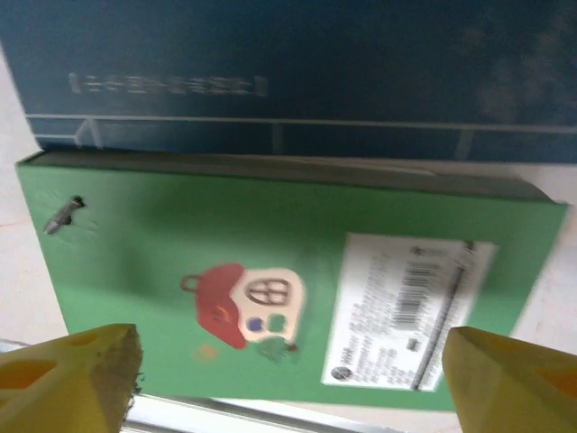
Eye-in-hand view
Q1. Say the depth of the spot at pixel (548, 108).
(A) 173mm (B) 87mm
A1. B

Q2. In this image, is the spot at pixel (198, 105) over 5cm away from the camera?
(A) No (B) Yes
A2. B

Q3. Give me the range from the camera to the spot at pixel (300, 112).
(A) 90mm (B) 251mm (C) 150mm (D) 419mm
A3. A

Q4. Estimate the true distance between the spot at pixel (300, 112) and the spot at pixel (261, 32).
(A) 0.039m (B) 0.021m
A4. B

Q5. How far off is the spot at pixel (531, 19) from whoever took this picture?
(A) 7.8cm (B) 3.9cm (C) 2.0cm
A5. A

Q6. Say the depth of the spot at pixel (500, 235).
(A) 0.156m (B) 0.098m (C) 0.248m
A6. B

